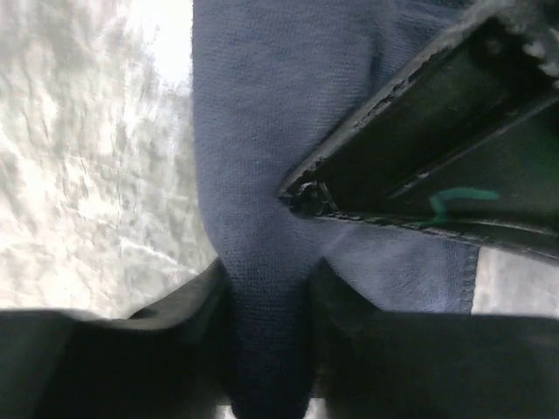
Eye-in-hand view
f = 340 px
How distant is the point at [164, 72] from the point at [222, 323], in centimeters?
About 9.9 cm.

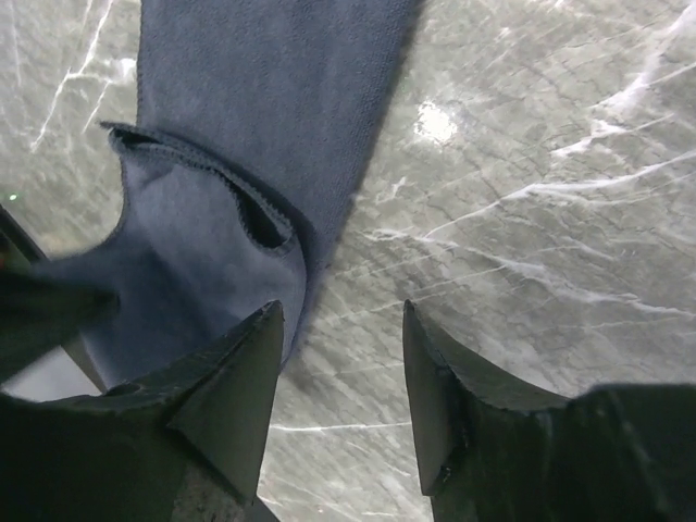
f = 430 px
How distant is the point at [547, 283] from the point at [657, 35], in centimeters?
About 8.9 cm.

